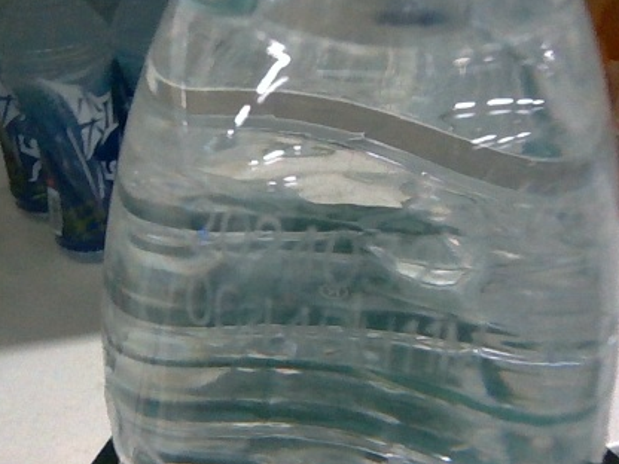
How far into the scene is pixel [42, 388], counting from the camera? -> 343 millimeters
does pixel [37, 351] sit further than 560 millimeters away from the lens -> No
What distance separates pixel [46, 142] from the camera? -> 368 millimeters
